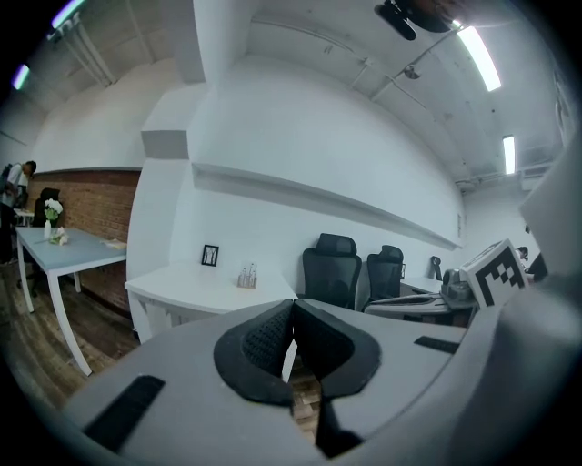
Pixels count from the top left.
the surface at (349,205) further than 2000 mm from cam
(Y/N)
N
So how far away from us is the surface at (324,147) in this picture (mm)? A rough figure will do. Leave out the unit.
1040
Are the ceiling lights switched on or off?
The ceiling lights are switched on.
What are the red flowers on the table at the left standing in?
The flowers are white, in a vase.
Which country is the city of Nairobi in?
Kenya
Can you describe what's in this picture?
A wide-angle view from a gripper shows a white-walled office with tables, black office chairs, a brick section of wall and bright ceiling lights.
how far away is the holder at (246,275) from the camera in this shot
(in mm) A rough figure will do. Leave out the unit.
702
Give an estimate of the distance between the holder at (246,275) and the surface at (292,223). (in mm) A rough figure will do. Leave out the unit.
576
